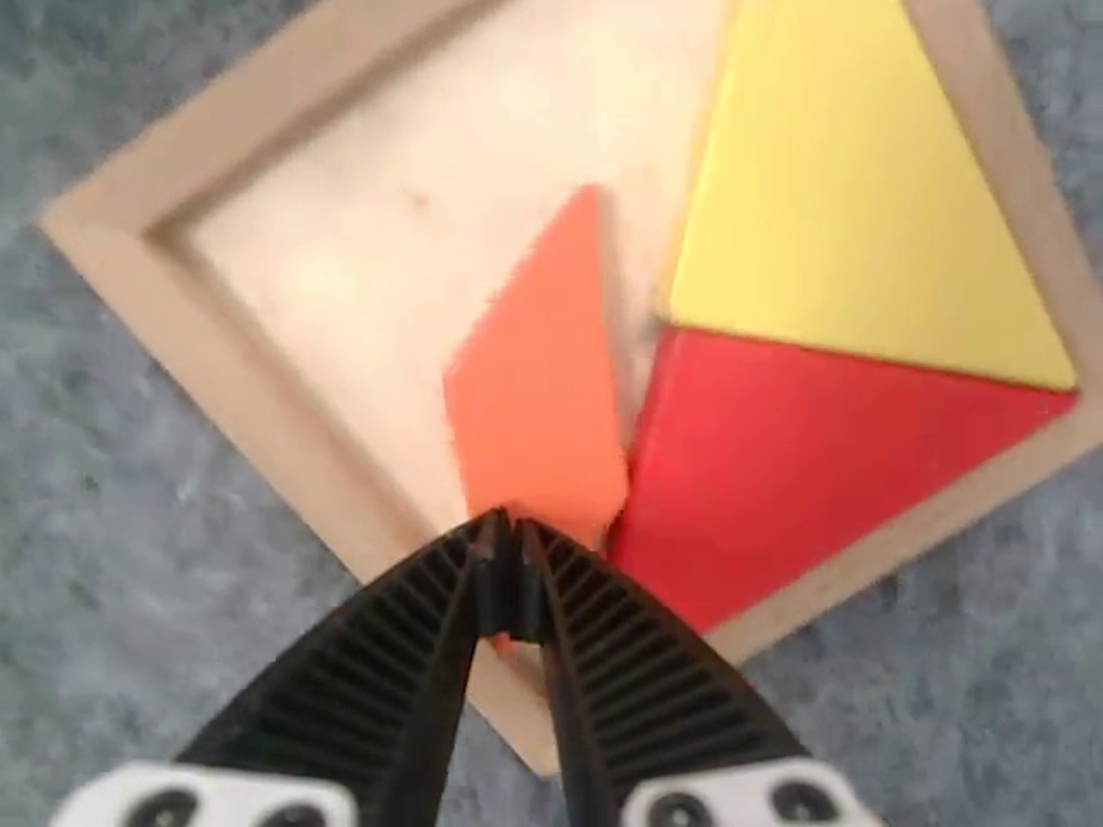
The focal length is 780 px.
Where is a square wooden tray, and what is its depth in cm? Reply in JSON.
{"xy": [261, 371], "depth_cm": 11.6}
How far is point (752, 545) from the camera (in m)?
0.129
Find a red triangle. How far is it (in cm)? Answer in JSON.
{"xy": [793, 457], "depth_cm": 12.5}
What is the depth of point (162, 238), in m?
0.111
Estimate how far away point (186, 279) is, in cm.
11.2
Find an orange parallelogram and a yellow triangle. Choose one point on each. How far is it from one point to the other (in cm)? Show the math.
Orange parallelogram: at (533, 395), depth ~ 12.3 cm
Yellow triangle: at (845, 192), depth ~ 11.3 cm
Difference across the image ~ 5.4 cm
Depth difference = 12.3 - 11.3 = 1.0 cm
Distance = sqrt(difference across the image**2 + depth difference**2) = sqrt(5.4**2 + 1.0**2) = 5.5 cm
